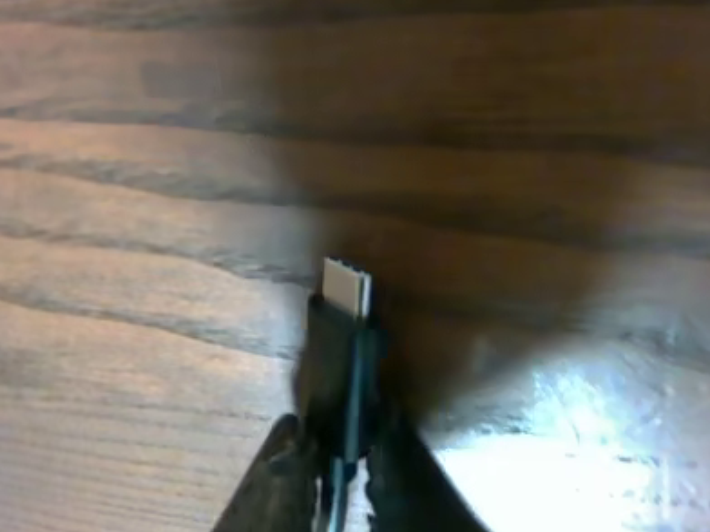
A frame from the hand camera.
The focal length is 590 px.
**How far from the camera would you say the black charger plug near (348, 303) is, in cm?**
8.3

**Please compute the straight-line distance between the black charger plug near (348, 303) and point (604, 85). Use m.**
0.042

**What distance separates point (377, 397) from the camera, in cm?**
8.7

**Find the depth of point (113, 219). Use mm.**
88

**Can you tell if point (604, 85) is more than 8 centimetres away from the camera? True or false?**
False.

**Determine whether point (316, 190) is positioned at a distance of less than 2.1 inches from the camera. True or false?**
False.

